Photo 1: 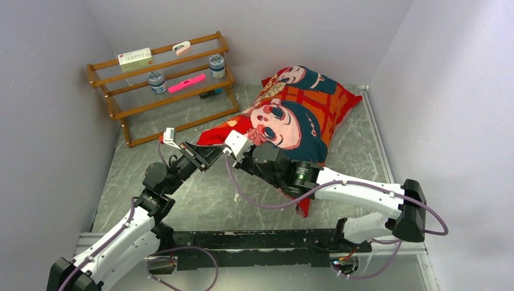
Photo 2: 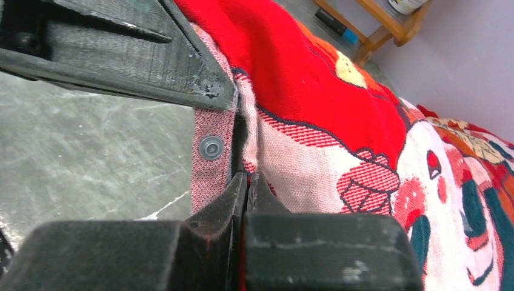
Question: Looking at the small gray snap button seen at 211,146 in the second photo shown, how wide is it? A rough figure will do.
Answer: 11 mm

